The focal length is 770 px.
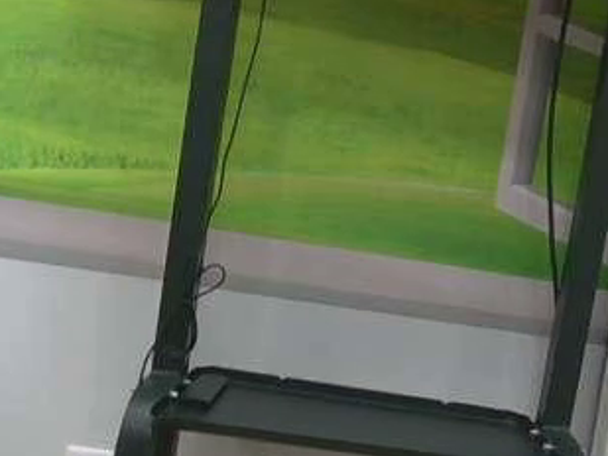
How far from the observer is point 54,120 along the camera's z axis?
1.144 m

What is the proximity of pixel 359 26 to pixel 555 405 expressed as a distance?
1.967 ft

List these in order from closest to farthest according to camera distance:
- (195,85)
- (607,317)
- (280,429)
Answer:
(280,429) < (195,85) < (607,317)

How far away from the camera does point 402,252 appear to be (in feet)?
3.721

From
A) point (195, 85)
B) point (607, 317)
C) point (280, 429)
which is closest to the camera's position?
point (280, 429)

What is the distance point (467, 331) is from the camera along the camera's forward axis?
3.724ft

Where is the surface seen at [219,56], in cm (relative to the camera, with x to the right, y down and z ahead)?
(-10.0, -21.1, 100.8)

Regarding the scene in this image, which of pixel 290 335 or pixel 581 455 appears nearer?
pixel 581 455

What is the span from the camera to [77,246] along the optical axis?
1.148m

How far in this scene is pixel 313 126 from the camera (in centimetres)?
113.3

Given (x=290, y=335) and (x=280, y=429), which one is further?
(x=290, y=335)

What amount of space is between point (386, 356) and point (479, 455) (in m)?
0.314

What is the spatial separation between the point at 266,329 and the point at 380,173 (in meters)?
0.282

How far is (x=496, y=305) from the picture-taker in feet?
3.714

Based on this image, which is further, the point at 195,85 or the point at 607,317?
the point at 607,317

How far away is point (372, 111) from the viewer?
1.130m

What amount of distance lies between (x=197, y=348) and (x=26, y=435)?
273 mm

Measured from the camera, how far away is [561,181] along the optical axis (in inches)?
44.22

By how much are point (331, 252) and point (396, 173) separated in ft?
0.488

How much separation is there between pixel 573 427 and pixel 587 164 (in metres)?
0.395

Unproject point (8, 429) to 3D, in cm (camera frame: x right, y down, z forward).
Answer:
(-41.9, 29.3, 116.0)

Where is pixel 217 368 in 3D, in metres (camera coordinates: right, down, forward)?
(-0.119, 0.200, 1.107)

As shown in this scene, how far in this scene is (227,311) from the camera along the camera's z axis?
3.769 ft
